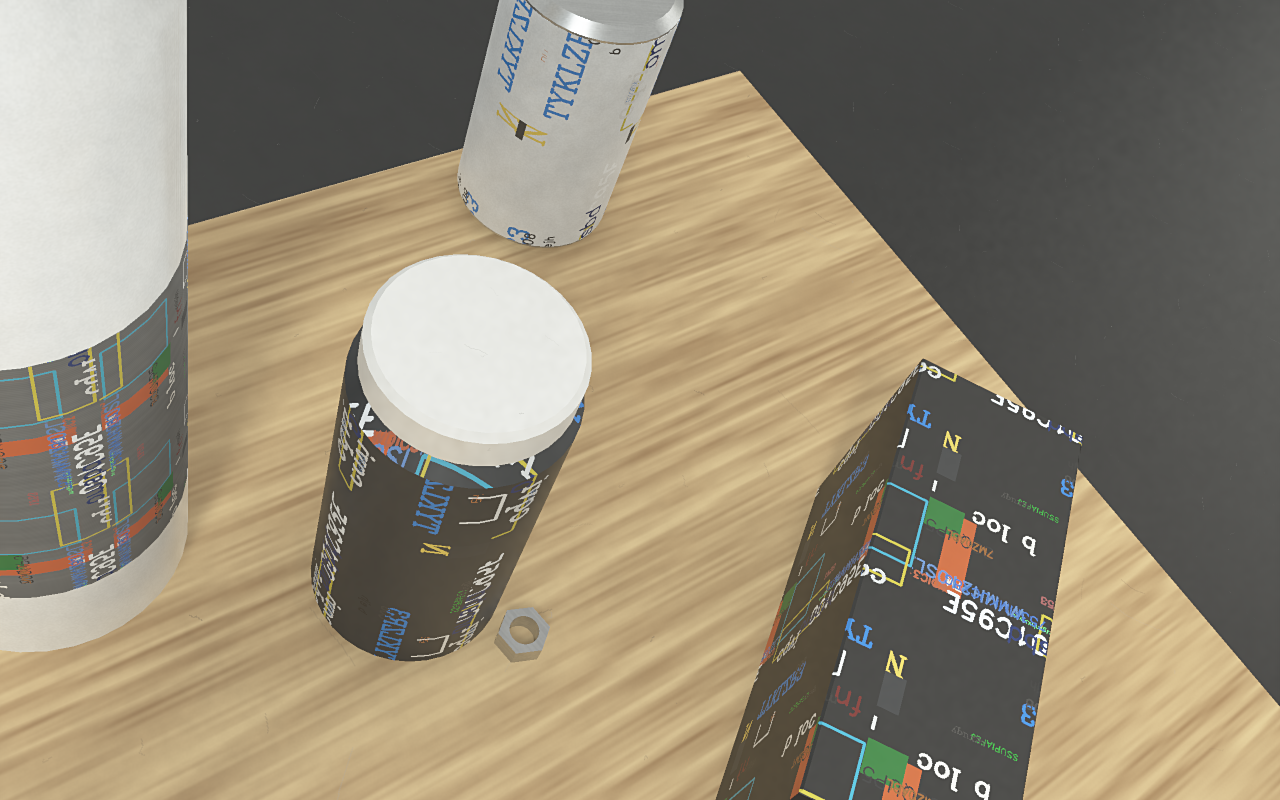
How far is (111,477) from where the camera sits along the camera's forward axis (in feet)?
1.084

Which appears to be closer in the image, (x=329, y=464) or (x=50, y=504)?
(x=50, y=504)

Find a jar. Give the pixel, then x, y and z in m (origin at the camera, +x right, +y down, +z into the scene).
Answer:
[444, 451], at (-0.049, 0.013, 0.317)

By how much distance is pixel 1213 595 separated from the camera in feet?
5.810

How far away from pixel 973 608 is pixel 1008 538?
0.032 m

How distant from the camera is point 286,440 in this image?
0.458m

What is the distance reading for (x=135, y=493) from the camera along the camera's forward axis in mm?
347

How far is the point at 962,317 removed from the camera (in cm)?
193.5

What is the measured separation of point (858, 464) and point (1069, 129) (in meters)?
2.021

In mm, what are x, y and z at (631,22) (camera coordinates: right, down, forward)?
(-3, -134, 450)

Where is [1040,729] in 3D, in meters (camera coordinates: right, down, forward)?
(0.153, 0.126, 0.481)

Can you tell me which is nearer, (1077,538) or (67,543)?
(67,543)

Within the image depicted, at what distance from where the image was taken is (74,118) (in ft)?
0.745

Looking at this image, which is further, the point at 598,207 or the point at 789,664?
the point at 598,207

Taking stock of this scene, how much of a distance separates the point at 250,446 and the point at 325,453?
26mm

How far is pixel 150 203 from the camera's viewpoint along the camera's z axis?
10.45 inches

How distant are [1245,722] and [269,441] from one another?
1.310 feet

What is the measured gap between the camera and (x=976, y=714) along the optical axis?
36.6cm
